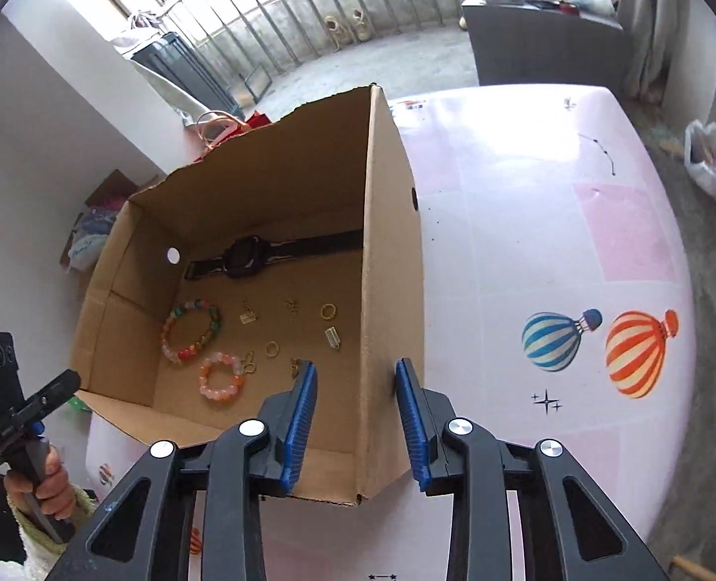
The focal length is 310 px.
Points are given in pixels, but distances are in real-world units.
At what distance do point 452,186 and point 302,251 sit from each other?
0.14m

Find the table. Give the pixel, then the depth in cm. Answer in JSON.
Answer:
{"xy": [547, 249], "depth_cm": 18.6}

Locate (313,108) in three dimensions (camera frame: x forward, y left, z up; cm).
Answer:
(18.6, 3.1, 12.9)

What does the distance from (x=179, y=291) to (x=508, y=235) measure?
340 mm

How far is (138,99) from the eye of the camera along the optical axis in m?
0.74

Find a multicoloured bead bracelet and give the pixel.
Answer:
(191, 330)

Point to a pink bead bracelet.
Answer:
(220, 378)

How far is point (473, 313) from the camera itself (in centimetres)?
18.9

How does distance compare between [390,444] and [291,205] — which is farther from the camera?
[291,205]

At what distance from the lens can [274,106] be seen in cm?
148.0

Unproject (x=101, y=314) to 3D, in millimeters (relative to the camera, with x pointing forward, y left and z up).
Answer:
(222, 254, -22)

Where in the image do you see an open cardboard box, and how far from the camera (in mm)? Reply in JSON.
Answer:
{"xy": [389, 249], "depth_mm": 133}

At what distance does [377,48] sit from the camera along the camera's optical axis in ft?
4.71

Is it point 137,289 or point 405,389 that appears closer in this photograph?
point 405,389

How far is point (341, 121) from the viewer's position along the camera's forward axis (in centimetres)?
19.5

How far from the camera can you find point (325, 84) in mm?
1396

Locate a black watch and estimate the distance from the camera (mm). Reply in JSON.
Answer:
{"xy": [245, 261], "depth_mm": 269}

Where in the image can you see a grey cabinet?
(542, 46)

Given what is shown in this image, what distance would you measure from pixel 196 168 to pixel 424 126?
0.23m

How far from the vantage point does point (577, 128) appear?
0.22 m

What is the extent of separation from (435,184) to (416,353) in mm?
154

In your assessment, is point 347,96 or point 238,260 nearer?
point 347,96

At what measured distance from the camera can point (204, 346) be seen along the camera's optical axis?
271 mm
